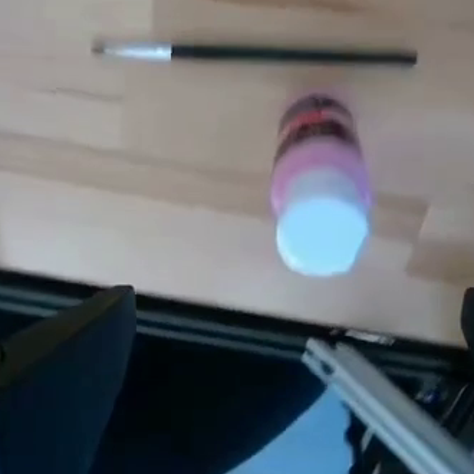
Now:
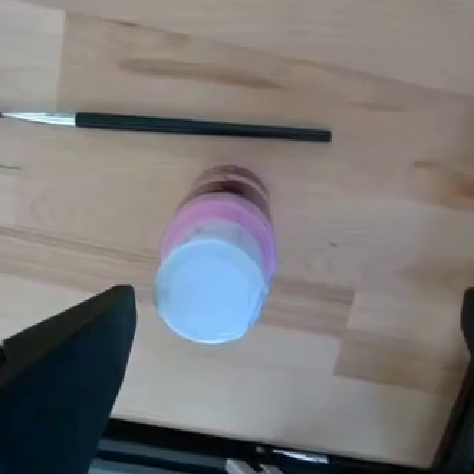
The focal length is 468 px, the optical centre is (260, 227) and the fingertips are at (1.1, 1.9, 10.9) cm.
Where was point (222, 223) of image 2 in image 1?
[329, 175]
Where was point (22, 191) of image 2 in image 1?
[124, 119]
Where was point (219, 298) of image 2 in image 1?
[328, 243]
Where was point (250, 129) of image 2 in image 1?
[338, 55]
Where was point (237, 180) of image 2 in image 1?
[330, 116]
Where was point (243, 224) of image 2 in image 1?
[345, 173]
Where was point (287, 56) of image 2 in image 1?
out of view
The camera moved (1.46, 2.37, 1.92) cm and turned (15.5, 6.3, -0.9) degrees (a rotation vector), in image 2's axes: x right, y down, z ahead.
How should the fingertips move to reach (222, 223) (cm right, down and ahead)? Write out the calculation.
Match in image 1: (329, 175)
Lens distortion: small
With the camera's turn undone = (329, 175) rotated by (-15.5, -6.3, 0.9) degrees = (277, 303)
Shift in y = 303 - 223 = 80 px
Pixels from centre = 303 - 227 = 76 px
Depth = (focal length · move down - pixels from centre · move ahead) / shift = (468 · 2.37 - 76 · 1.92) / 80 = (1109.16 - 145.92) / 80 = 963.24 / 80 = 12.0 cm
Right of the camera = (x - centre x) · depth / focal length = (222 - 260) · 12.0 / 468 = -1.0 cm
Down from the camera = (y - centre y) · depth / focal length = (223 - 227) · 12.0 / 468 = -0.1 cm
Offset = (right, down, depth) - fingertips = (-1.0, -0.1, 12.0) - (1.1, 1.9, 10.9) = (-2.1, -2.0, 1.1) cm
Between the fingers? no
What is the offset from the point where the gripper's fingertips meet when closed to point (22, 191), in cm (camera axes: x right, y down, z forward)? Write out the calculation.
Match in image 1: (124, 119)
Lens distortion: small
With the camera's turn undone = (124, 119) rotated by (-15.5, -6.3, 0.9) degrees = (71, 243)
Shift in y = 243 - 191 = 52 px
Pixels from centre = 243 - 227 = 16 px
Depth = (focal length · move down - pixels from centre · move ahead) / shift = (468 · 2.37 - 16 · 1.92) / 52 = (1109.16 - 30.72) / 52 = 1078.44 / 52 = 20.7 cm
Right of the camera = (x - centre x) · depth / focal length = (22 - 260) · 20.7 / 468 = -10.5 cm
Down from the camera = (y - centre y) · depth / focal length = (191 - 227) · 20.7 / 468 = -1.6 cm
Offset = (right, down, depth) - fingertips = (-10.5, -1.6, 20.7) - (1.1, 1.9, 10.9) = (-11.6, -3.5, 9.8) cm
Between the fingers? no
